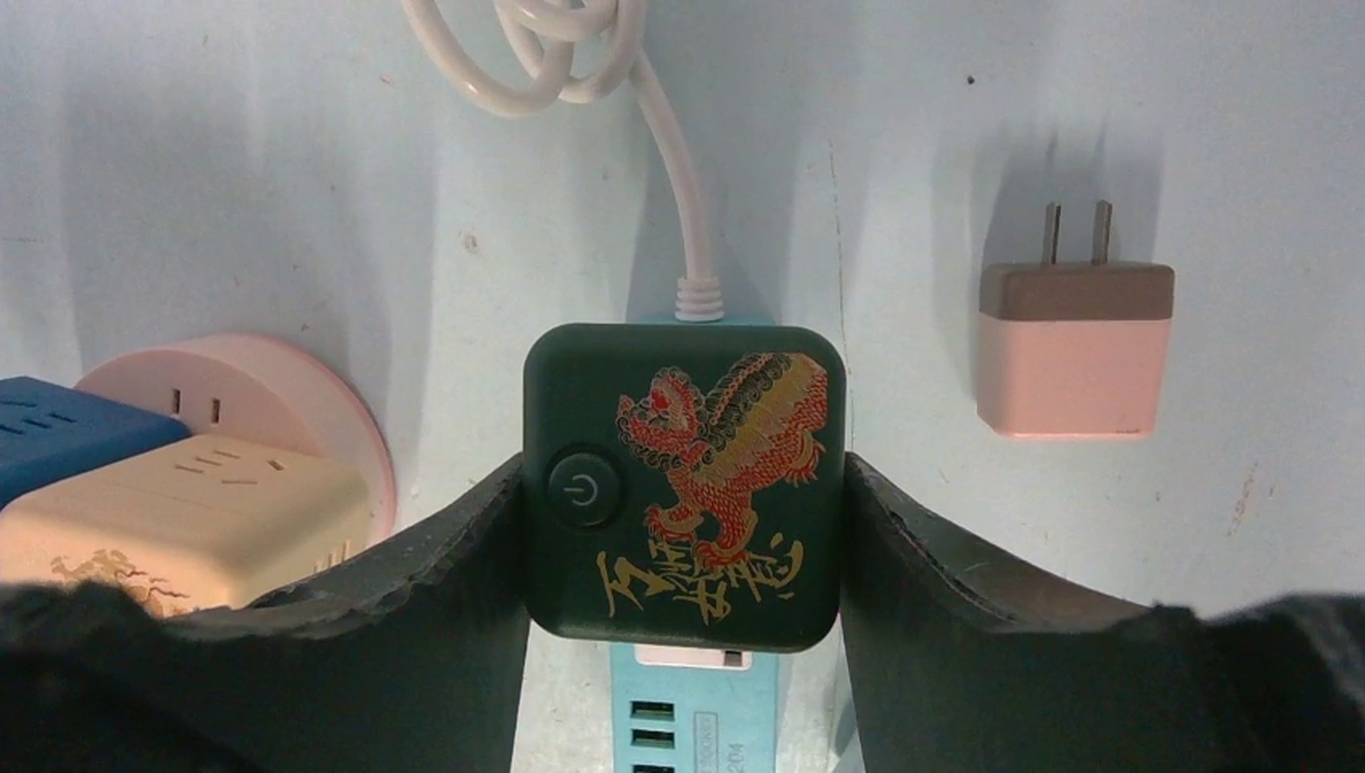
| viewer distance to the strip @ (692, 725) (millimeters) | 179 |
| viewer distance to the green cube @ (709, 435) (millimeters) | 115 |
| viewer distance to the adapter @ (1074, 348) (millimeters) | 173 |
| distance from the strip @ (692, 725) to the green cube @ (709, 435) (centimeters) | 10.2 |
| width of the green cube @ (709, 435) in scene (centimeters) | 5.4 |
